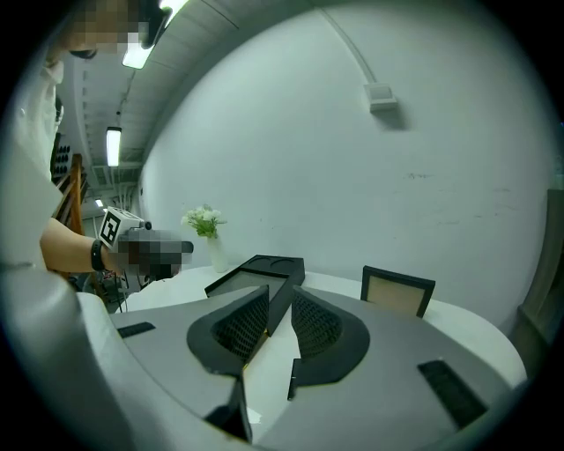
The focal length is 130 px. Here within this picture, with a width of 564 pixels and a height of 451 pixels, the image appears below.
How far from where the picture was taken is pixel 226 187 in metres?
0.647

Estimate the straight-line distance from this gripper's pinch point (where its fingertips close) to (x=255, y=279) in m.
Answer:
0.304

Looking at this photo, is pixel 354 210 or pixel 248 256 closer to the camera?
pixel 354 210

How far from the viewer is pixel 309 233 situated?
0.486 meters

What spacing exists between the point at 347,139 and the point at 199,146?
2.798 ft

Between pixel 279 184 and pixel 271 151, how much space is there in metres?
0.139

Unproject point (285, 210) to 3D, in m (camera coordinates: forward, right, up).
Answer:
(0.518, 0.018, 0.047)

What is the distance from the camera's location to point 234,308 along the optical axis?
0.208 ft

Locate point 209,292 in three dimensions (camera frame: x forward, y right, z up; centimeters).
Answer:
(32.2, -19.9, -19.3)

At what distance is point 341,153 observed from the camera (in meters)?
0.383

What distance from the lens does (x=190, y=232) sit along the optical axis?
37.42 inches

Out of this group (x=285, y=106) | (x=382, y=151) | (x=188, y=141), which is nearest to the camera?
(x=382, y=151)

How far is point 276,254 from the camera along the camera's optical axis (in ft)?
1.867

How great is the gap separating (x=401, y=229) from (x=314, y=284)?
1.097 feet

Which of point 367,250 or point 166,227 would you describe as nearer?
point 367,250

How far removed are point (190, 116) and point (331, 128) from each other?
1053 mm

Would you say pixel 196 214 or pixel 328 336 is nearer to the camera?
pixel 328 336

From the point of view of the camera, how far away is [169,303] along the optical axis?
0.347 meters

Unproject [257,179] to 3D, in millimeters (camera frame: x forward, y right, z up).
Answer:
(550, -97, 188)

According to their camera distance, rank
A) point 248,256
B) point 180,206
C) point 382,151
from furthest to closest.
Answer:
1. point 180,206
2. point 248,256
3. point 382,151

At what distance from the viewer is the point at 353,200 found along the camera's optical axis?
15.52 inches

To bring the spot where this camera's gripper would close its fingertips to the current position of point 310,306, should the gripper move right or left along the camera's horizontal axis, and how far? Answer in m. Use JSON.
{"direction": "right", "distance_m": 0.028}

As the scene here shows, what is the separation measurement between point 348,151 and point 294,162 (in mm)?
190

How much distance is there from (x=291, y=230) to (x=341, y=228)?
0.188 m

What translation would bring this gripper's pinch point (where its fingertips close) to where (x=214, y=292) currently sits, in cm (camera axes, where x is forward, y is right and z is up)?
(21.9, -17.7, -14.0)

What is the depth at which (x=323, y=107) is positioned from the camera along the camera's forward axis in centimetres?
36.9

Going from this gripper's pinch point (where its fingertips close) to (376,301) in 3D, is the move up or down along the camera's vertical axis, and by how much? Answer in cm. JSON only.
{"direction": "down", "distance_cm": 13.0}
